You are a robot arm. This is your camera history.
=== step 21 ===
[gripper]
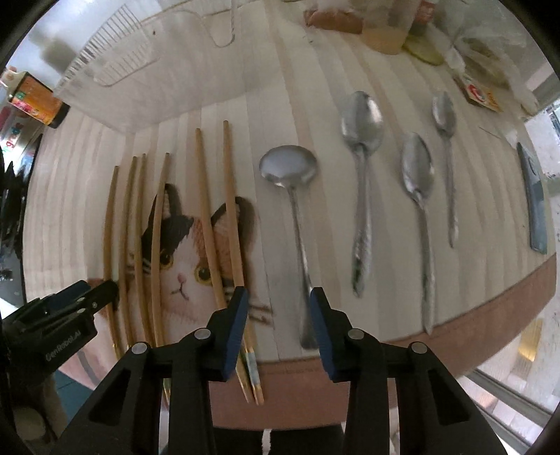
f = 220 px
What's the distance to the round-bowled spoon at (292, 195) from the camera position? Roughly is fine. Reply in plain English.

Approximately 16 centimetres.

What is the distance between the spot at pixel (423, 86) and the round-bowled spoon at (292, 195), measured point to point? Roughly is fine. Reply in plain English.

Somewhere around 23 centimetres.

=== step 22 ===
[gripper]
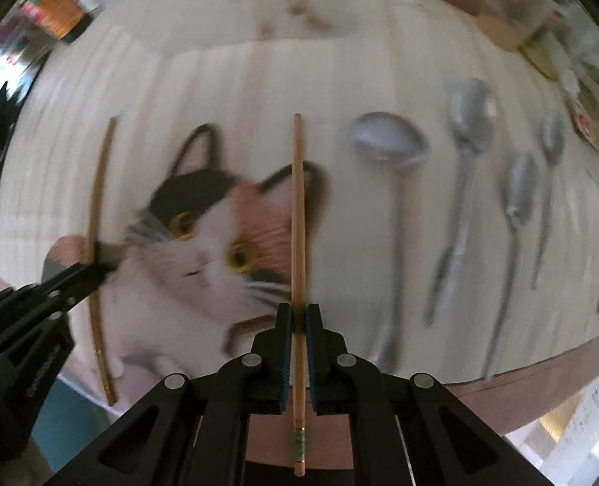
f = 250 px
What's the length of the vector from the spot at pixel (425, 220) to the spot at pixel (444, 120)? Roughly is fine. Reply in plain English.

Close to 6 centimetres.

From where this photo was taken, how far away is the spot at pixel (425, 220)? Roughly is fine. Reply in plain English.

Maybe 12 centimetres.

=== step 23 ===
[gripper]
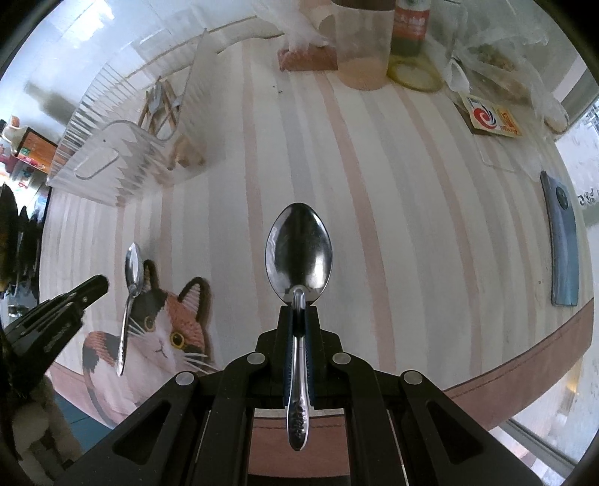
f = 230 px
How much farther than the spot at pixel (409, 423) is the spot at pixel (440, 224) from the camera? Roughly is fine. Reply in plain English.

Estimated 11 centimetres.

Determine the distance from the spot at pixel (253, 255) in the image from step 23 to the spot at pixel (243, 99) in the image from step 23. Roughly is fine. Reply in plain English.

I'd say 17 centimetres.

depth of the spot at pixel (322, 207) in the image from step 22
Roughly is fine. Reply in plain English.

12 centimetres, roughly.

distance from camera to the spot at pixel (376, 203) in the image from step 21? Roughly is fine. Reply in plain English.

That's 16 centimetres.

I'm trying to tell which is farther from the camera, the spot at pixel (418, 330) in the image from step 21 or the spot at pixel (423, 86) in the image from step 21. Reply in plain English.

That would be the spot at pixel (423, 86) in the image from step 21.

